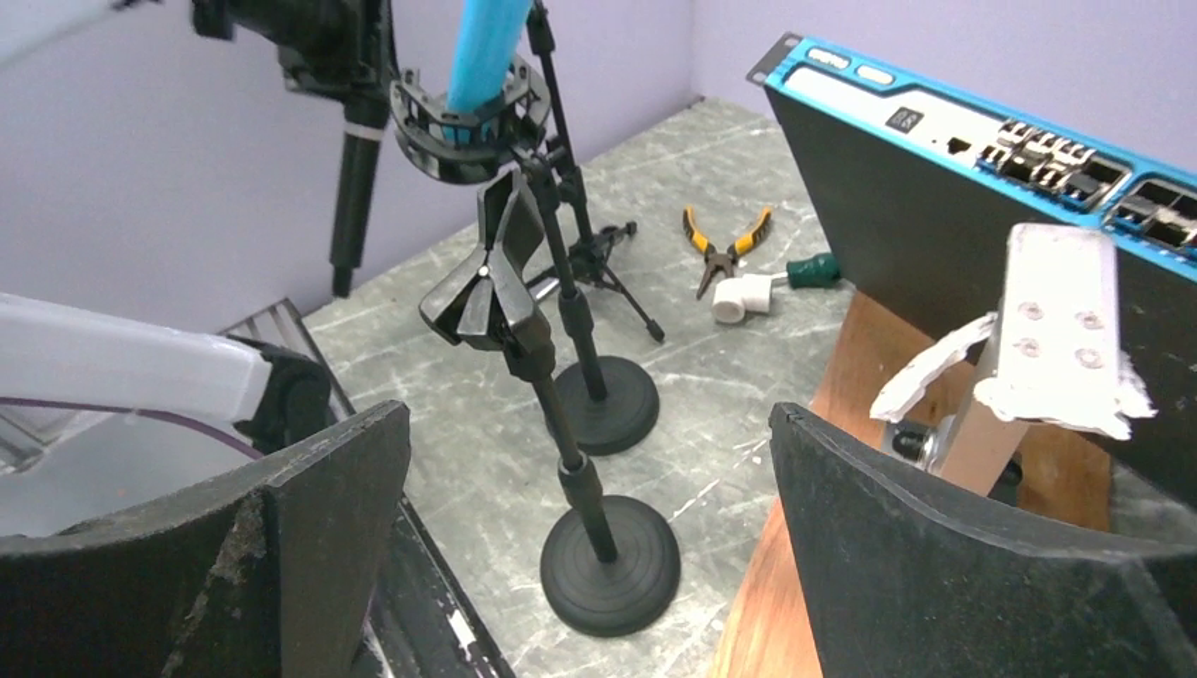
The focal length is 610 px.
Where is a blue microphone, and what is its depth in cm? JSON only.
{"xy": [491, 55], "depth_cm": 35.4}
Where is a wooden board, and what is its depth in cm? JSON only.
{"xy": [767, 646], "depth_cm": 41.5}
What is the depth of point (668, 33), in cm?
93.5
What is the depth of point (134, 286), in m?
0.67
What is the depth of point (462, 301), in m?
0.25
